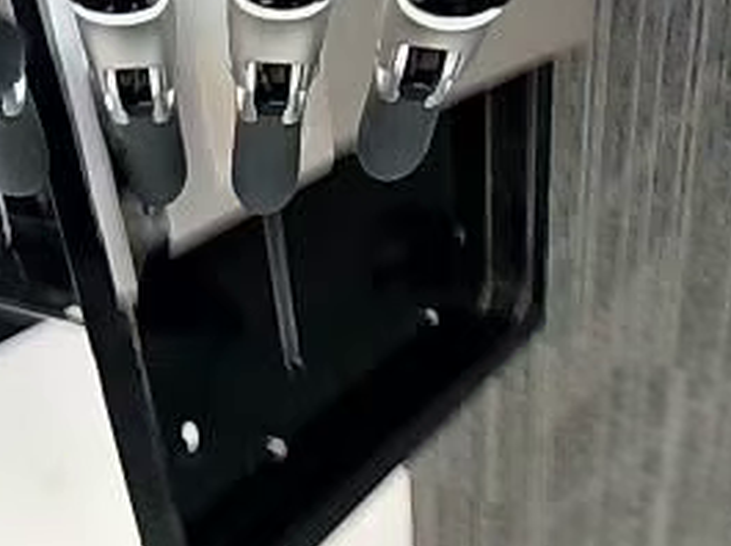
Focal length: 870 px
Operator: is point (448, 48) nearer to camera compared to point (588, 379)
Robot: Yes
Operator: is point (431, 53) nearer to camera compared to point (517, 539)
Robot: Yes
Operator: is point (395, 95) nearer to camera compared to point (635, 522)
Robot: Yes
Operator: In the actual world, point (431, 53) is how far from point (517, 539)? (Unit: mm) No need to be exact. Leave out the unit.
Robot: 941
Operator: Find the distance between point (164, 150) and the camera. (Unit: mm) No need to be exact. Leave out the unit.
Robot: 165
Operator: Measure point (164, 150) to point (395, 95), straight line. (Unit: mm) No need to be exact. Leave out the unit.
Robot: 45
